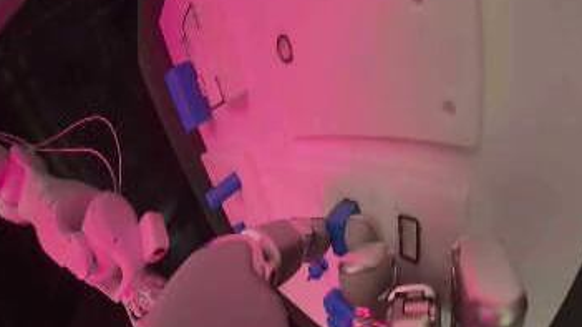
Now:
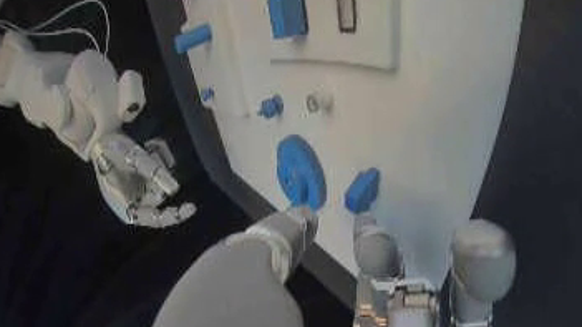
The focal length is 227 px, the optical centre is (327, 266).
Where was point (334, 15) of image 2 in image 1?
[394, 237]
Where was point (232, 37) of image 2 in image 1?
[264, 191]
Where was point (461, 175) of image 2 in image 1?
out of view
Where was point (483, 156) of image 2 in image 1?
out of view
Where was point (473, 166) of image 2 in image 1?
out of view
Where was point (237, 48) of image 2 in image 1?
[270, 202]
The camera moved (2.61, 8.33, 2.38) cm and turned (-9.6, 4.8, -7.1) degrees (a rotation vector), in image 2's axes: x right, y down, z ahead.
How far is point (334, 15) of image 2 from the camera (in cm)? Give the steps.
Same point in image 1: (394, 237)
Lens distortion: too large to triangulate
Depth by eye: about 9.7 cm
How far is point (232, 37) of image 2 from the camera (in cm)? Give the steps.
Same point in image 1: (264, 191)
Lens distortion: too large to triangulate
Depth by eye: about 17.3 cm
